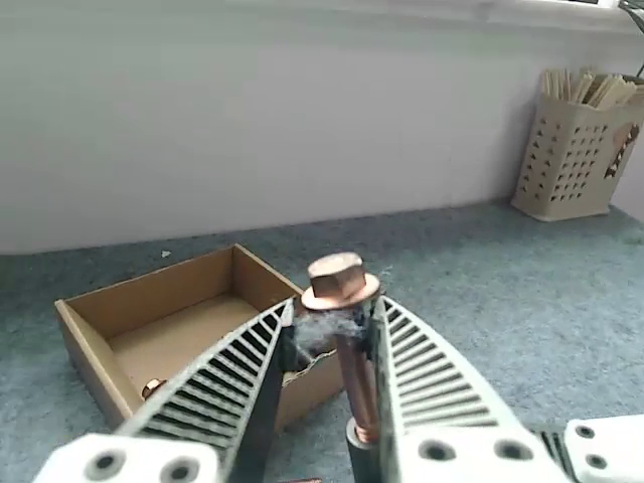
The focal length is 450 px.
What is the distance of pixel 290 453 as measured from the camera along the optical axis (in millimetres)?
294

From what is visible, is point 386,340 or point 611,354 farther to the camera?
point 611,354

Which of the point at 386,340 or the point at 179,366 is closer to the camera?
the point at 386,340

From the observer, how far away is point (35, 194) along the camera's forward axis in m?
0.44

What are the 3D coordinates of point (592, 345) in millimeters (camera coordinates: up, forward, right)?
(-95, 415, 246)

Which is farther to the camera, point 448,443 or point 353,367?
point 353,367

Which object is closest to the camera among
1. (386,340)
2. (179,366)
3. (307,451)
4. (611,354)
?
(386,340)

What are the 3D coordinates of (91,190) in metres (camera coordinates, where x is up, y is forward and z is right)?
(0.050, 0.453, -0.230)

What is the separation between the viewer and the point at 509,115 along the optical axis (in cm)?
60.9

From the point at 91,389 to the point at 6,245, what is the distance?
22.9 cm

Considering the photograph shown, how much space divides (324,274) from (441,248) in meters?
0.46

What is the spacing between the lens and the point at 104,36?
0.39 meters

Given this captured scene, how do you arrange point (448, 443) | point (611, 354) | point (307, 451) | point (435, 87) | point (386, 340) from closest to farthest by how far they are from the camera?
1. point (448, 443)
2. point (386, 340)
3. point (307, 451)
4. point (611, 354)
5. point (435, 87)

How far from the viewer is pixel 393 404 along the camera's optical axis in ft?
0.28

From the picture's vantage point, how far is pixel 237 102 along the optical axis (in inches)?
18.23

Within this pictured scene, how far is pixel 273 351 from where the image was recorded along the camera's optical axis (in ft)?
0.36

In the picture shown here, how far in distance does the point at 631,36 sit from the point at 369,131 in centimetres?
40.8

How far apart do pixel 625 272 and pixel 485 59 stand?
302mm

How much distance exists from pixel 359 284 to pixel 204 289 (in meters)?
0.32

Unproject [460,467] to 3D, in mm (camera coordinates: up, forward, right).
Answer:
(-33, 68, 20)

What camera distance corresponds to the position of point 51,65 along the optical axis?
15.27 inches

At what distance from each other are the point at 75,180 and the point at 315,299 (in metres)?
0.41

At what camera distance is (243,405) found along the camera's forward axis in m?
0.09
